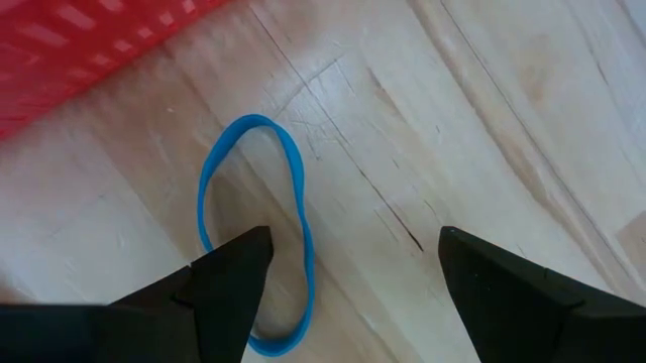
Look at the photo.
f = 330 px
### Give me the depth of the red basket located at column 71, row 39. [cm] Number only.
7.2

### lateral offset of the red basket from the gripper fingers, in cm? Number only. Positive means left.
+6.6

